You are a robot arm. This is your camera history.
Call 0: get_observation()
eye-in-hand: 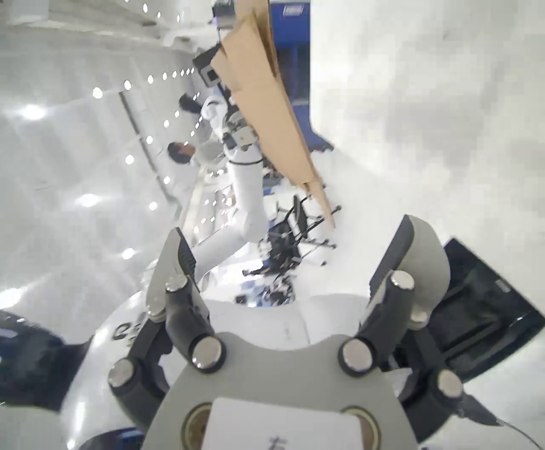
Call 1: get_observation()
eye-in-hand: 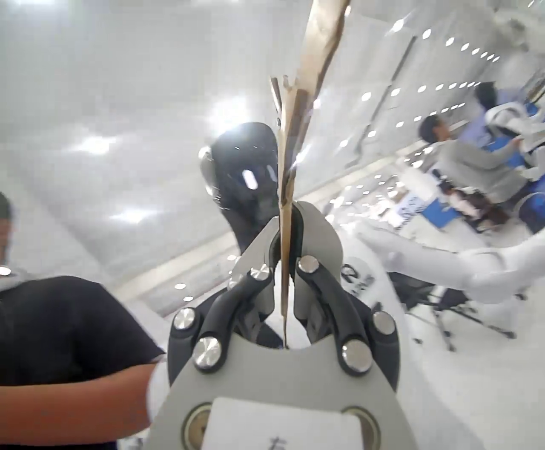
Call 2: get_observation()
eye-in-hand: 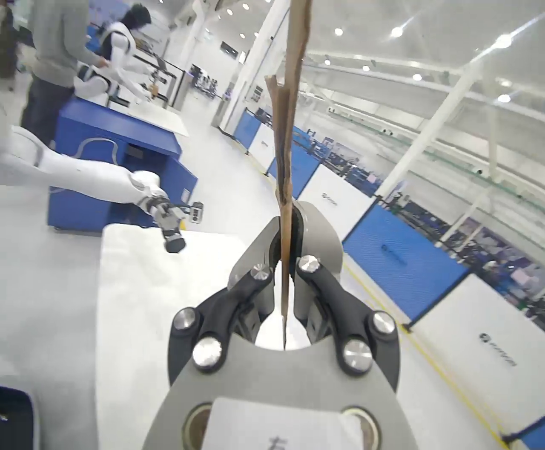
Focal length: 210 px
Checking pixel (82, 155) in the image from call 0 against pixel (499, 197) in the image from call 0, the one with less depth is pixel (499, 197) in the image from call 0.
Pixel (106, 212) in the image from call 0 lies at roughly 12.5 ft from the camera.
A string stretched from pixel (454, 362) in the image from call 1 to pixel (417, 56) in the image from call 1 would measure 19.4 ft.
